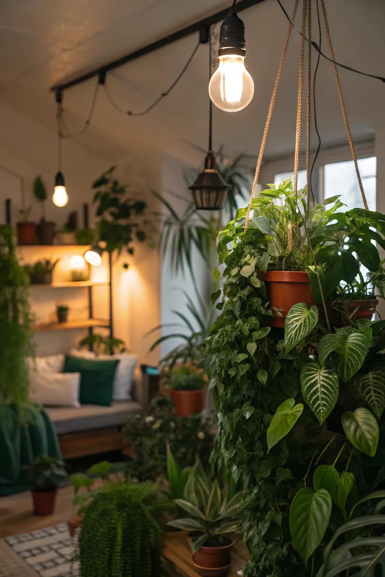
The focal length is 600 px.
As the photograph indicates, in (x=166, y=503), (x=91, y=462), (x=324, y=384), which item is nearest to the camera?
(x=324, y=384)

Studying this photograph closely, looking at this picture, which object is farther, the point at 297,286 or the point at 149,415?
the point at 149,415

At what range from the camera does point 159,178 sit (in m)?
4.89

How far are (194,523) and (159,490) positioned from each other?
605 millimetres

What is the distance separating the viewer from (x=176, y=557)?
2676 mm

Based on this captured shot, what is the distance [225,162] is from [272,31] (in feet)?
5.02

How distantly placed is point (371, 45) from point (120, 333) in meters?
3.69

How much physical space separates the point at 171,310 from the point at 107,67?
1.98 metres

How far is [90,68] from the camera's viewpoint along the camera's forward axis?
4027mm

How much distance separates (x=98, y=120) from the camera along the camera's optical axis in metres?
4.75

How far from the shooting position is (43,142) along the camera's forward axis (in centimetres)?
552

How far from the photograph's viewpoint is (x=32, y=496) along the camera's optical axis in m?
4.05

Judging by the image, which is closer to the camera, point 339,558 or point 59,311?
point 339,558

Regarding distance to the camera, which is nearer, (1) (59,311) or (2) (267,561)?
(2) (267,561)

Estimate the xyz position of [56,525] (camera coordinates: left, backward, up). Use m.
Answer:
(0.88, -3.89, -1.54)

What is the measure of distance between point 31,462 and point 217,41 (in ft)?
10.2

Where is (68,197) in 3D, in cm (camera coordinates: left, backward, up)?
(114, -548, 83)

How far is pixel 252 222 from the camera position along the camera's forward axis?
193 cm

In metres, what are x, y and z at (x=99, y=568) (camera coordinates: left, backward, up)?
(0.41, -2.64, -1.24)

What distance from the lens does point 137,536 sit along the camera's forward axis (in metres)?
2.67

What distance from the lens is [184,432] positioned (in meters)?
3.59

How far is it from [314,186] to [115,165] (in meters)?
2.41

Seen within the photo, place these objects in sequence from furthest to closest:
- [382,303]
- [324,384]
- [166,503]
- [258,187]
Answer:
1. [258,187]
2. [166,503]
3. [382,303]
4. [324,384]
